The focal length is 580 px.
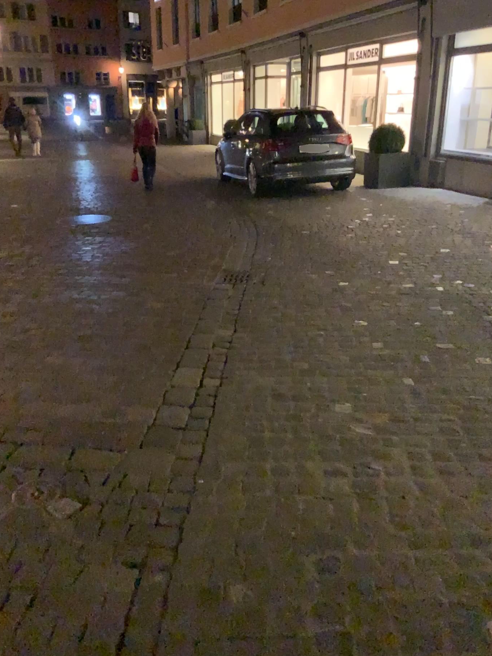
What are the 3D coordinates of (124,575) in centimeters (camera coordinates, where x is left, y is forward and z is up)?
(37, 179, -76)

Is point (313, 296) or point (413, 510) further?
point (313, 296)

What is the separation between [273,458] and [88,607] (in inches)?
36.4

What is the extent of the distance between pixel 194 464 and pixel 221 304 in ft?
6.82

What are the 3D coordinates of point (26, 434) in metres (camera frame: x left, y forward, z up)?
(0.95, 2.52, -0.46)

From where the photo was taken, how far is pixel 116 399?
2.85 metres

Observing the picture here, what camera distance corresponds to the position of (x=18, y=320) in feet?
12.7

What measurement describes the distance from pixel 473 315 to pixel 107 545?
9.67ft

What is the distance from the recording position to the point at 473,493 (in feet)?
6.78

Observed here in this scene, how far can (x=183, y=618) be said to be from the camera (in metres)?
1.64

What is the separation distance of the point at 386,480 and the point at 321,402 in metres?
0.69

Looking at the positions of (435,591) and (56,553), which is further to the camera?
(56,553)

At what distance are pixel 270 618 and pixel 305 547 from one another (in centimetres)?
29

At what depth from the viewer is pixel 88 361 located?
128 inches

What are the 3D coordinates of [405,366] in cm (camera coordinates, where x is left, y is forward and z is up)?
(-88, 316, -21)

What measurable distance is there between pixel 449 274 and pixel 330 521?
3.38 meters

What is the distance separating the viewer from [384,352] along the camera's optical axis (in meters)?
3.35

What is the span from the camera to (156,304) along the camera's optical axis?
424 cm

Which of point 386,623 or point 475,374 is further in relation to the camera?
point 475,374

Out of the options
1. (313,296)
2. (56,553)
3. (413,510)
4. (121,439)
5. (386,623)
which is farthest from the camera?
(313,296)

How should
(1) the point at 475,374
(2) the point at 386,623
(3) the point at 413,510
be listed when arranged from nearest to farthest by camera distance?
(2) the point at 386,623, (3) the point at 413,510, (1) the point at 475,374

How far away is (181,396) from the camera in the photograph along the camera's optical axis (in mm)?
2898

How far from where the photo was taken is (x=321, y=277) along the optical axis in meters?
4.92
